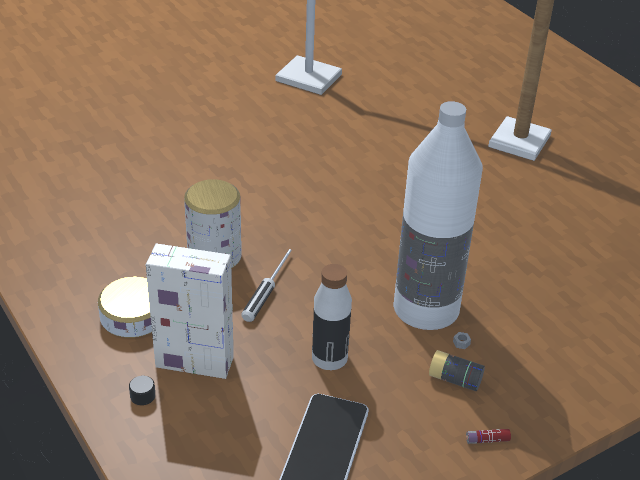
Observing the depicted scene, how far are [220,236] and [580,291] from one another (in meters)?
0.494

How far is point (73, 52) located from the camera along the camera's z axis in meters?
1.881

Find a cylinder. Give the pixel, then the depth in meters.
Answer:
(142, 390), 1.246 meters

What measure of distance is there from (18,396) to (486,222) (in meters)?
1.097

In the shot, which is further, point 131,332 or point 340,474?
point 131,332

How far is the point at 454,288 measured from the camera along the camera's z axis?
1336mm

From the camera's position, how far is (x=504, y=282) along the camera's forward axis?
4.748 ft

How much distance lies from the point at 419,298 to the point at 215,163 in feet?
1.498

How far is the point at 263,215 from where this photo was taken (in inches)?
60.73

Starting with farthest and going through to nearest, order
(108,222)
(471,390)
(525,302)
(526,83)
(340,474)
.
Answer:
1. (526,83)
2. (108,222)
3. (525,302)
4. (471,390)
5. (340,474)

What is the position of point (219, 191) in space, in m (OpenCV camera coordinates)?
(-0.133, -0.064, 1.402)

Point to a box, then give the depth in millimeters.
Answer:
[191,310], 1229 millimeters

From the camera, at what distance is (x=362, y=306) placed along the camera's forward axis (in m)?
1.401

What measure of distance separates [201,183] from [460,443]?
0.486 m

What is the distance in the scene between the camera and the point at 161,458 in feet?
3.931

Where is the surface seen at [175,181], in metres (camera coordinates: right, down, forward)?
(-0.219, -0.089, 1.599)

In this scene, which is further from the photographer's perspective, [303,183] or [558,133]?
[558,133]

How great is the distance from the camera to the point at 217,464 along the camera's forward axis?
1194 millimetres

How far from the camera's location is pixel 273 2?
2.052m
